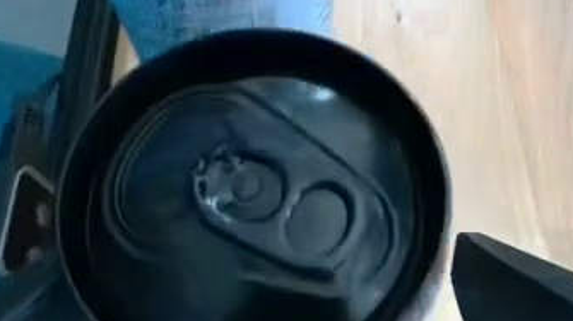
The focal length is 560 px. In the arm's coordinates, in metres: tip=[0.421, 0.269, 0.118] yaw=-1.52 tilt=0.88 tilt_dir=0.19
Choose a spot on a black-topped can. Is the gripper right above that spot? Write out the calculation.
Black-topped can: at (255, 221)
Spot straight below the gripper: (291, 266)
Error right in the picture ≈ -0.004 m
Error up in the picture ≈ -0.001 m
Picture right, in the arm's axes = (cos(yaw), sin(yaw)) = (cos(-1.52), sin(-1.52)) = (0.051, -0.999)
Picture up, in the arm's axes = (-sin(yaw), cos(yaw)) = (0.999, 0.051)
Move = error right × picture right + error up × picture up = -0.004 × (0.051, -0.999) + (-0.001) × (0.999, 0.051) = (-0.001, 0.004) m
New position = tip + move = (0.421, 0.269) + (-0.001, 0.004) = (0.420, 0.273) m
Length of the move = √((-0.001)² + 0.004²) = 0.004 m
Lined up (within 0.02 m)? 0.004 < 0.02, so yes
